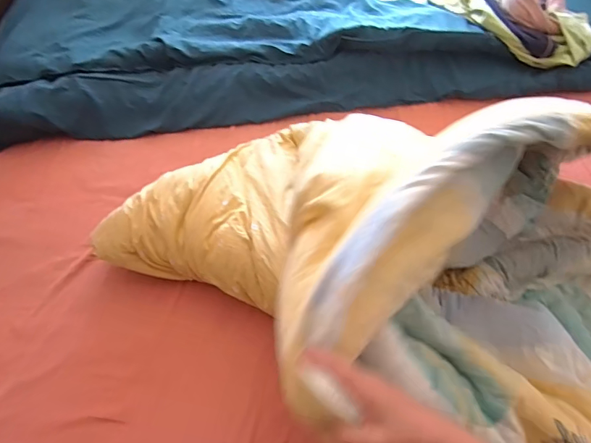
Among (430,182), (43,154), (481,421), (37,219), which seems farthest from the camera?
(43,154)

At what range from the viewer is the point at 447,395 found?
509mm

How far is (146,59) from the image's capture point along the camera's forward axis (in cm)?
122.7

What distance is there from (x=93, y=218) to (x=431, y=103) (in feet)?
2.983

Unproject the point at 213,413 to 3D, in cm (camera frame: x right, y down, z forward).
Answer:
(-14.0, 33.2, 78.7)

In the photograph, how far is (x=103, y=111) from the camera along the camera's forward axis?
1166 mm

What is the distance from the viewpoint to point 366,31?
3.811 ft

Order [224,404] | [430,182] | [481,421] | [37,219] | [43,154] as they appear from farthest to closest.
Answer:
[43,154] > [37,219] > [224,404] > [481,421] > [430,182]

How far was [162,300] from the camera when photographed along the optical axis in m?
0.903

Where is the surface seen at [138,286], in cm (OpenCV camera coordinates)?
(-31.8, 13.0, 91.9)

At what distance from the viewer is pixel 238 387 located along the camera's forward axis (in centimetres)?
80.0

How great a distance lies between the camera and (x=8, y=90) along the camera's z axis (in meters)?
1.167

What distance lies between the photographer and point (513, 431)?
51.5cm

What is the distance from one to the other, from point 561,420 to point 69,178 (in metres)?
1.124

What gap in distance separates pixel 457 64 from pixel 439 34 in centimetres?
9.3

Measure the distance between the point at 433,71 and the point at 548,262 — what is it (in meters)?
0.617

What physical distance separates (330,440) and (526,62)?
1.119m

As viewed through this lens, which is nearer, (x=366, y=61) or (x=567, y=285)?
(x=567, y=285)

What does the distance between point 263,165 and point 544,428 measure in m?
0.668

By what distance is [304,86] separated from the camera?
117.4 cm

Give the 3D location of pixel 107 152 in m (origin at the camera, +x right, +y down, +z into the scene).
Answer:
(-0.485, -0.182, 1.153)

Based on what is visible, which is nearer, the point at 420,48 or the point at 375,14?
the point at 420,48

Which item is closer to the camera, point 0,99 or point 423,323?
point 423,323
